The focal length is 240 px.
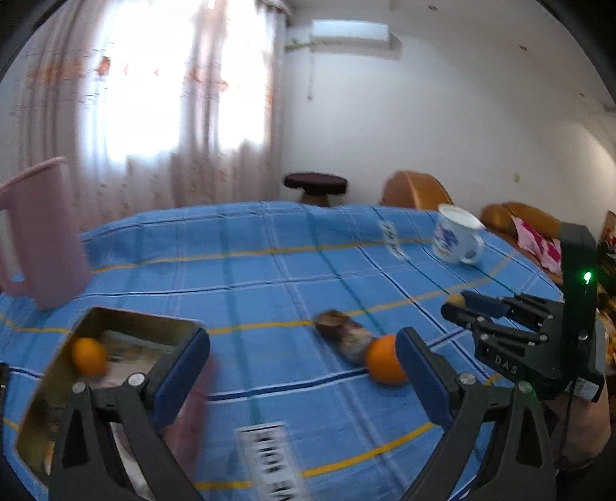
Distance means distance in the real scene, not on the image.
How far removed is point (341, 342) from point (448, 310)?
0.348 feet

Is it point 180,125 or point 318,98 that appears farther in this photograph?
point 318,98

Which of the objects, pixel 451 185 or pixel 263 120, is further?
pixel 451 185

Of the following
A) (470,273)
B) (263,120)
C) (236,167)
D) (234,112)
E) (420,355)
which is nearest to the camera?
(420,355)

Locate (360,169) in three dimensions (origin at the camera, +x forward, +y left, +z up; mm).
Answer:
(2302, -629, 996)

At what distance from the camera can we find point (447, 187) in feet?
6.961

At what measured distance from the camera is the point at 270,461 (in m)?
0.123

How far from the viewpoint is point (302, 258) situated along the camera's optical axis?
37.7 centimetres

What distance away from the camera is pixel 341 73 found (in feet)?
6.063

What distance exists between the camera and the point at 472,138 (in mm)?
1794

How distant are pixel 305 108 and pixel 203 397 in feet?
8.685

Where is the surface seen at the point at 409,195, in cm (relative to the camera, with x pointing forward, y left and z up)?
(130.6, -66.9, 41.7)

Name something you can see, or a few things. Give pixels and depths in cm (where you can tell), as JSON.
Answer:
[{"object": "pink jug", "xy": [39, 239]}, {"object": "white mug", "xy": [456, 239], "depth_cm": 37.9}, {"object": "blue checked tablecloth", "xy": [269, 269], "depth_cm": 34.2}, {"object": "curtained window", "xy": [153, 96]}]

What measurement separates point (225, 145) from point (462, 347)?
1787 mm

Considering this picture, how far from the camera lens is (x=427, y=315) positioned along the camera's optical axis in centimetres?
27.0

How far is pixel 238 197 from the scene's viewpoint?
1.863 metres

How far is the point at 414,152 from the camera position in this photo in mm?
2070

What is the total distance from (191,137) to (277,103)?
1.298 meters
